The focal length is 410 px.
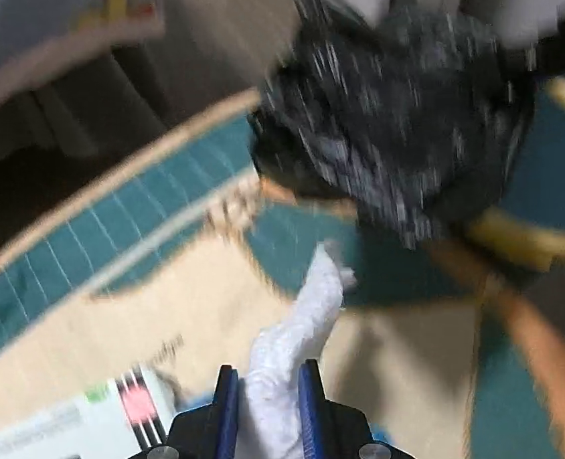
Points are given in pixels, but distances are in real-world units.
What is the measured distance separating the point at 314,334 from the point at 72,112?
0.39 metres

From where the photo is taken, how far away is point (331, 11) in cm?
17.4

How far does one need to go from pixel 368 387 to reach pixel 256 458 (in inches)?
4.69

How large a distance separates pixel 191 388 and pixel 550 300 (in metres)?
0.53

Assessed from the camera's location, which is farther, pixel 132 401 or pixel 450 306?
pixel 450 306

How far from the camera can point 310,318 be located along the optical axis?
0.14 m

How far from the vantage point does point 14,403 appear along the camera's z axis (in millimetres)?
191

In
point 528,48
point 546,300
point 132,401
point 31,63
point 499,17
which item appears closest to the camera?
point 528,48

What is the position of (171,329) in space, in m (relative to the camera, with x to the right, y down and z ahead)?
(-0.063, 0.056, 0.223)

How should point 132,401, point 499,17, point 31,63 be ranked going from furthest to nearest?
point 499,17, point 31,63, point 132,401

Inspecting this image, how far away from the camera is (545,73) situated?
12.8 cm

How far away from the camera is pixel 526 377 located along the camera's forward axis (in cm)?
20.6

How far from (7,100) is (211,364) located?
34.7cm

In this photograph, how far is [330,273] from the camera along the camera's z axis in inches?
5.99

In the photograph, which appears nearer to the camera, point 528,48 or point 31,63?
point 528,48

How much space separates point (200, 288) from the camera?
237 mm

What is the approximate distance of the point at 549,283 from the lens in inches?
20.21

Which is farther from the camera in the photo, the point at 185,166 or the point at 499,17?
the point at 499,17

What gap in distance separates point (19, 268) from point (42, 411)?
9.9 cm

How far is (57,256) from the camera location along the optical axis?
0.24 meters

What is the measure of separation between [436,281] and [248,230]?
122 millimetres

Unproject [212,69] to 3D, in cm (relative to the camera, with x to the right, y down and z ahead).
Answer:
(-13.3, -31.5, 75.5)

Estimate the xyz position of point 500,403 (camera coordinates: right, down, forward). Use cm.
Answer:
(12.7, 9.7, 19.8)
